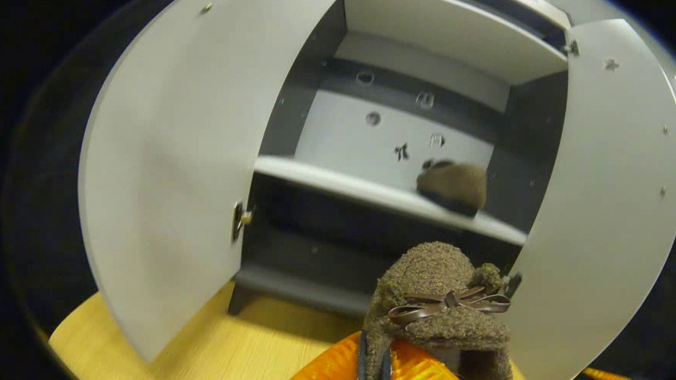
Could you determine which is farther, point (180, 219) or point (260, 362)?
point (260, 362)

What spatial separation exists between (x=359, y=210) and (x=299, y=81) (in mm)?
370

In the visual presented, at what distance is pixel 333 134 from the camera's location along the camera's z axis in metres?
0.622

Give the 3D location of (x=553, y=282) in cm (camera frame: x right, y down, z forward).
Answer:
(30.0, 13.8, 22.0)

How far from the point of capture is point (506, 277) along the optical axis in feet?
1.056

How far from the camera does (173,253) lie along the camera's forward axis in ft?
0.659

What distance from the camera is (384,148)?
0.614m

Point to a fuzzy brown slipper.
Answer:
[440,304]

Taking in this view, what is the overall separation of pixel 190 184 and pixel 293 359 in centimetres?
33.2

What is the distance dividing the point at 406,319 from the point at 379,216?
50.1 cm

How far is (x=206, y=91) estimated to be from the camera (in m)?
0.186

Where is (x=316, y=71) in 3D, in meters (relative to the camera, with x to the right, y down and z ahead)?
(-0.060, -0.306, 0.495)

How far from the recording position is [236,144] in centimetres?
28.9

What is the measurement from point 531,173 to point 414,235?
342 millimetres

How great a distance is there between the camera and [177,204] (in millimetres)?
200

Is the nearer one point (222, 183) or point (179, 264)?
point (179, 264)

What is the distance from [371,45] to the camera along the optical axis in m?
0.555

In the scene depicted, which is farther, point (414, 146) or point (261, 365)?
point (414, 146)
